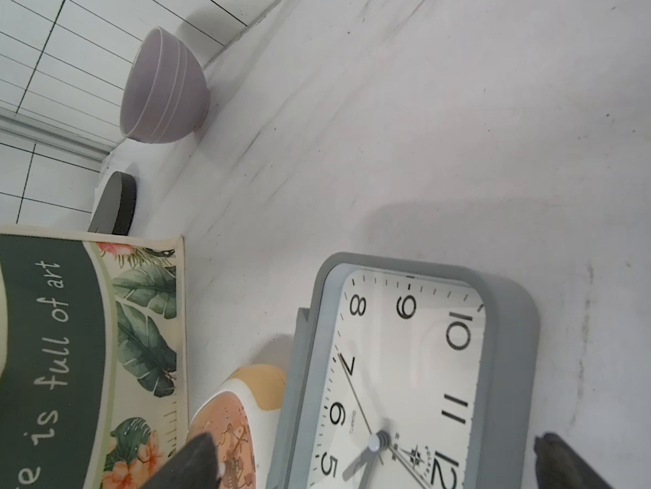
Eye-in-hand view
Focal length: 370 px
(1) In the hand cam, gripper up or down to aim squarely at the lilac bowl at column 162, row 86?
Solution: Looks like up.
(2) Quick one: is the lilac bowl at column 162, row 86 leftward of the tool tip?
Solution: yes
(3) Determine if the clock at column 405, row 415 is positioned left of the end effector.
Solution: no
(4) Would moving the gripper 50 centimetres in its pointing direction leave it still before the lilac bowl at column 162, row 86?
Solution: no
